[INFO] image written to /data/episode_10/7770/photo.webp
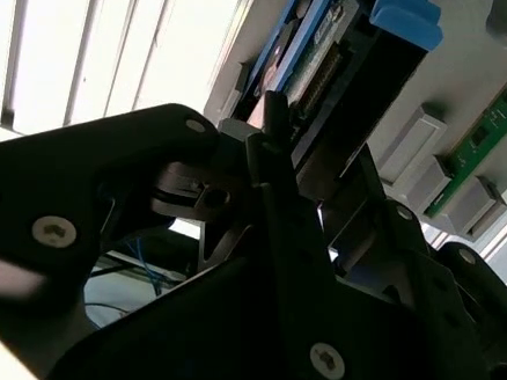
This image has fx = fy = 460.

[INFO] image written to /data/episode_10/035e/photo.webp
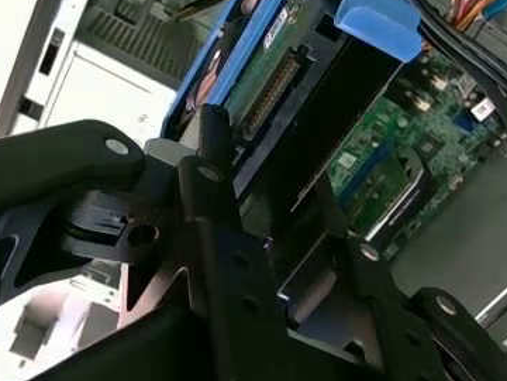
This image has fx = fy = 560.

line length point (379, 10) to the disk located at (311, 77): 21 mm.
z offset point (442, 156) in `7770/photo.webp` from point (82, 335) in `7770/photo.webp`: 221 mm.
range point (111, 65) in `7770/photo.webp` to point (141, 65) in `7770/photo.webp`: 19 mm.
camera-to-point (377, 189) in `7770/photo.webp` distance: 132 mm.
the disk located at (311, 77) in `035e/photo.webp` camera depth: 133 mm.
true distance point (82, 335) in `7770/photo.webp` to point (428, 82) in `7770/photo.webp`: 248 mm.
